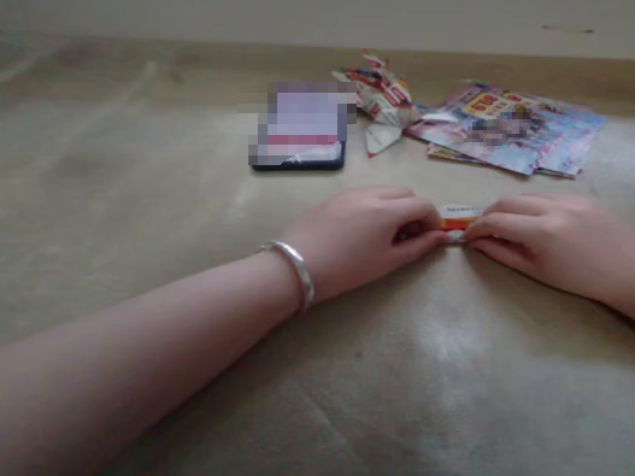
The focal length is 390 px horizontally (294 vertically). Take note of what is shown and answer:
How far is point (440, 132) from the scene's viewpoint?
358mm

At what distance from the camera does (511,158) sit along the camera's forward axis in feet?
1.042

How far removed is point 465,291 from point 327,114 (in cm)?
28.8

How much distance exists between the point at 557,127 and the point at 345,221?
0.281m

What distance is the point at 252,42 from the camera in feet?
1.683

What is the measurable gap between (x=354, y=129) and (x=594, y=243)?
289 millimetres

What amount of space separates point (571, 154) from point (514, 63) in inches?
8.29

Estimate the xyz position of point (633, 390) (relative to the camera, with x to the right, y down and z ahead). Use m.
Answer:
(0.176, 0.118, 0.189)

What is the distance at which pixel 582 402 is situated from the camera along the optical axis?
19.3 centimetres

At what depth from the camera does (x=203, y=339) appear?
219 mm

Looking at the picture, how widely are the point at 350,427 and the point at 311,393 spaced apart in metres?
0.031

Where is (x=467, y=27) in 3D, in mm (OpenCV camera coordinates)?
(185, -364, 442)

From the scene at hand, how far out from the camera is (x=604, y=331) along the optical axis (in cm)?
21.1

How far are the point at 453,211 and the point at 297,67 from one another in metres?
0.324

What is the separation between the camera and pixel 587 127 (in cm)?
33.0

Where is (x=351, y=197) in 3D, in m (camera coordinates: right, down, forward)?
(0.021, -0.035, 0.253)

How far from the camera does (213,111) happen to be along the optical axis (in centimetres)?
42.0

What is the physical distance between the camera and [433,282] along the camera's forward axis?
0.260 m
